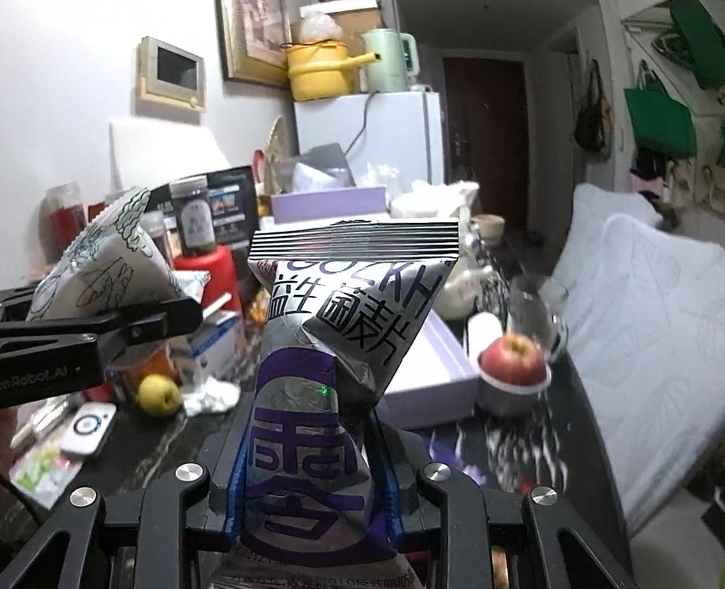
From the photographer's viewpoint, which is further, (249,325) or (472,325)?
(249,325)

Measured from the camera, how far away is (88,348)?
0.098 metres

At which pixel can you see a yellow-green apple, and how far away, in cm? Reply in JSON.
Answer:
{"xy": [156, 394], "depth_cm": 38.1}

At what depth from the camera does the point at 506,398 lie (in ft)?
1.214

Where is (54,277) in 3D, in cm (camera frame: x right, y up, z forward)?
(-13.1, 0.8, 11.4)

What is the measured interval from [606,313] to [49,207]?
36.86 inches

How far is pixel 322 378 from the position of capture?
7.4 cm

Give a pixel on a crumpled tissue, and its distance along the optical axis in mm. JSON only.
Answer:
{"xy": [211, 395], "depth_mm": 416}

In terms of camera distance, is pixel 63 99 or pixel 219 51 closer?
pixel 63 99

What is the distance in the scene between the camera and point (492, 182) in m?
3.728

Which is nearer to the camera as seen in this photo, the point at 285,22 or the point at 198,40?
the point at 198,40

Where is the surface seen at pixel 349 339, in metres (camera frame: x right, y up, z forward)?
(-0.003, -0.010, 0.079)

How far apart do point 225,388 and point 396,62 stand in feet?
3.846

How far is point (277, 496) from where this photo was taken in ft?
0.238

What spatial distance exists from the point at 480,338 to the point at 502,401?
5.83 inches

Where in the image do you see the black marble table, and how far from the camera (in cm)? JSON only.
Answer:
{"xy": [526, 445], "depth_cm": 35.2}

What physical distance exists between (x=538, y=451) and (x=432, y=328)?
238mm

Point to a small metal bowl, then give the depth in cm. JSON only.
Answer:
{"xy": [508, 402], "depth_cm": 37.0}

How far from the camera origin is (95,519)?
0.048 m

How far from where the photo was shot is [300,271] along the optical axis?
0.284 feet

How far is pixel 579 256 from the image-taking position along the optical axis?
918 millimetres

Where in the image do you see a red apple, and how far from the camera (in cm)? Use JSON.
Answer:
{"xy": [511, 354], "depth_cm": 37.4}
